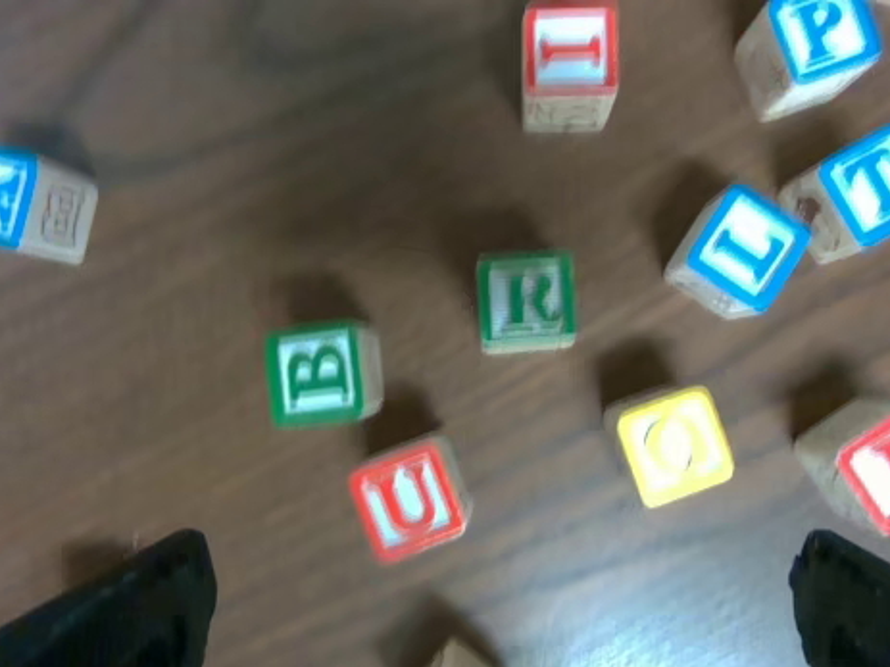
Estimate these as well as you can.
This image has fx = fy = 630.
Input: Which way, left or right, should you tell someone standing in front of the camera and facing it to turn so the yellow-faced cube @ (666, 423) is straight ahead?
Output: Left.
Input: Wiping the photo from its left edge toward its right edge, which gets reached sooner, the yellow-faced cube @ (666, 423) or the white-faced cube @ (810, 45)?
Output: The yellow-faced cube.
